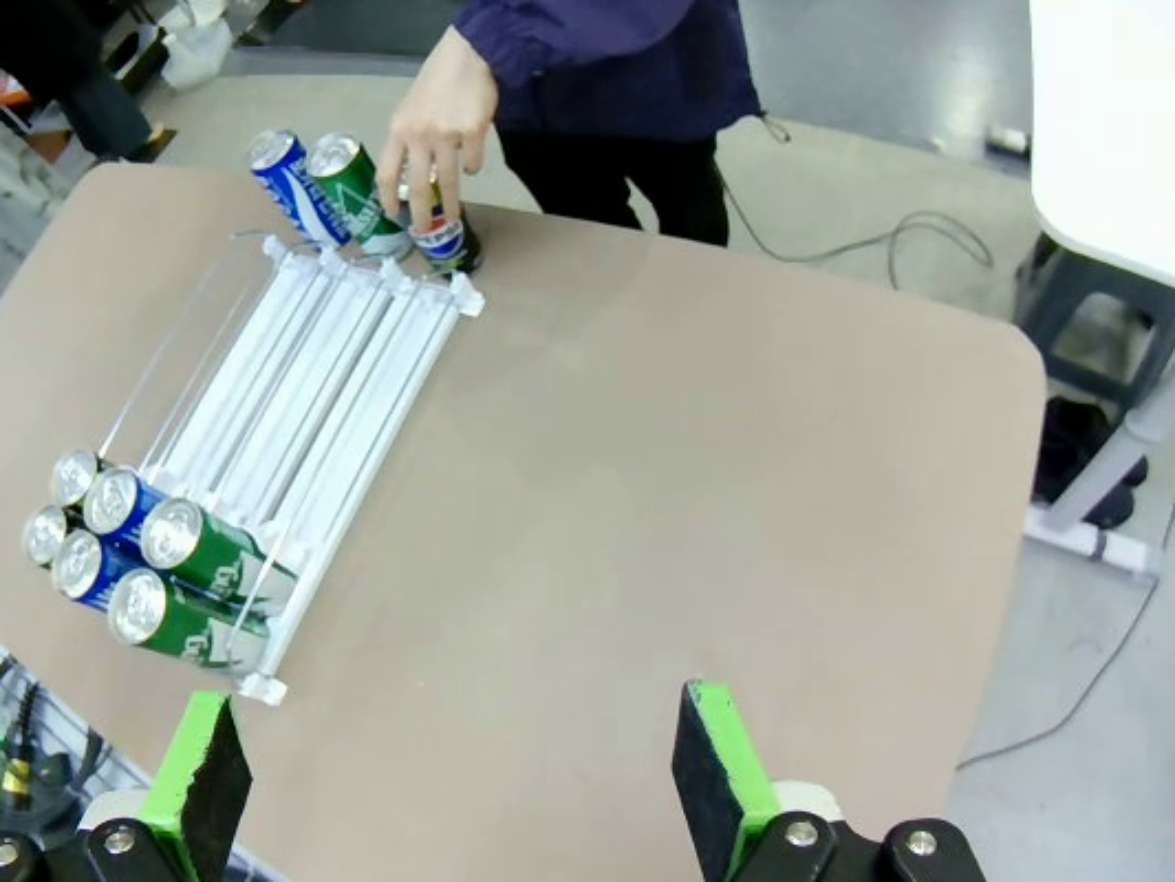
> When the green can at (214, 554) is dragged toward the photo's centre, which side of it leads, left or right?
Right.
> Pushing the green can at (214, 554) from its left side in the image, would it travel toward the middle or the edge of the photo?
The middle.
